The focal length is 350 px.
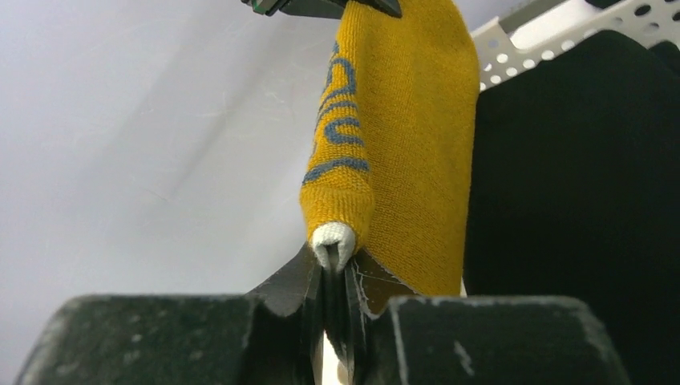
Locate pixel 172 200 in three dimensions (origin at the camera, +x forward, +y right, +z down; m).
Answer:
(0.408, -0.195, 0.007)

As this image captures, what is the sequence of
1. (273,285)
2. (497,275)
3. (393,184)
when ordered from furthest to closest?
(497,275) > (393,184) > (273,285)

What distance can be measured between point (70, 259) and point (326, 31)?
0.39 m

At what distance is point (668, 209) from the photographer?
16.7cm

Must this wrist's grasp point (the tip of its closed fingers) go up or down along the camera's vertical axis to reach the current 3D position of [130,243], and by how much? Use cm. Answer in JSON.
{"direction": "down", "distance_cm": 4.2}

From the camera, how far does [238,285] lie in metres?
0.47

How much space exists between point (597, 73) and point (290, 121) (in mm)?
297

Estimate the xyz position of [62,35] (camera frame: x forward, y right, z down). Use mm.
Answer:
(326, -261, -150)

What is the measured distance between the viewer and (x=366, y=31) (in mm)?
194

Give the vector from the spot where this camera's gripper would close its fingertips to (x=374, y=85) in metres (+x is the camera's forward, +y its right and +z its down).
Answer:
(0.029, 0.020, -0.073)

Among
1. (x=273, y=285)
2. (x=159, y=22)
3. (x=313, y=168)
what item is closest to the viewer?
(x=273, y=285)

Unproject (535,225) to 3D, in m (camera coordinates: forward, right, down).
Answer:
(0.207, 0.119, 0.019)

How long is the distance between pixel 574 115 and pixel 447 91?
8.3 cm

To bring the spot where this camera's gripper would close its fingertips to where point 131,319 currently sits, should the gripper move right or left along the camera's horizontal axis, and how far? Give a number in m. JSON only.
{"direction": "left", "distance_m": 0.018}

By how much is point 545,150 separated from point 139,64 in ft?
1.23

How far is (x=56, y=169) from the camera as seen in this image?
36.2 centimetres

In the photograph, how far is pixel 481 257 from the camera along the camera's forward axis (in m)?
0.22

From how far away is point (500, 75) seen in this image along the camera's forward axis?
303 millimetres

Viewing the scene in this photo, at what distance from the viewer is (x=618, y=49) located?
22.5cm

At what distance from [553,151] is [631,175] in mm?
49

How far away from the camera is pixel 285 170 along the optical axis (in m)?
0.43

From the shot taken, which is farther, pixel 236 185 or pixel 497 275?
pixel 236 185

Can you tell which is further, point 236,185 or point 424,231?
point 236,185

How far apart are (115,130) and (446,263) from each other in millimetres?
364

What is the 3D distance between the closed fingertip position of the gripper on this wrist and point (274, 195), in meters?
0.30

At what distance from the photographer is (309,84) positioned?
0.41 metres
